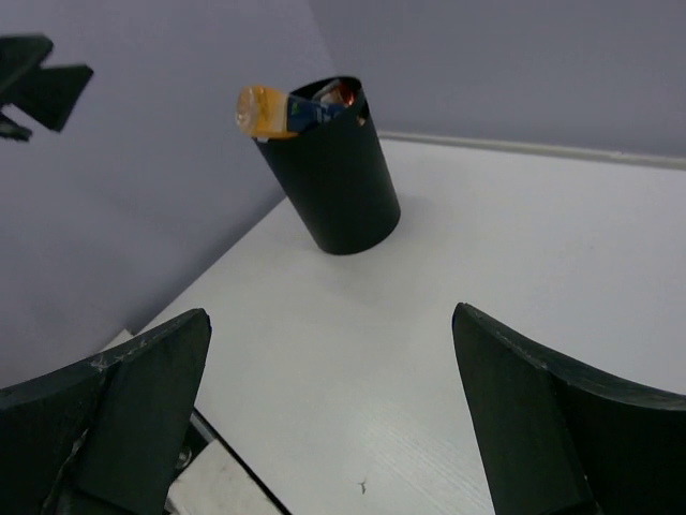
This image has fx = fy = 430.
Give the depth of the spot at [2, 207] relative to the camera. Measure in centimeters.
65.8 cm

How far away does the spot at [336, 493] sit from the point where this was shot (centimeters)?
47.0 cm

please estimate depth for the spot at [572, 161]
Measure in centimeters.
69.6 cm

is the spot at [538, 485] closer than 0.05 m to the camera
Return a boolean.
False

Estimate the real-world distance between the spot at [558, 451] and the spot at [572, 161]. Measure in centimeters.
73.5 cm

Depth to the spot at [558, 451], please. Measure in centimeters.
7.5 cm

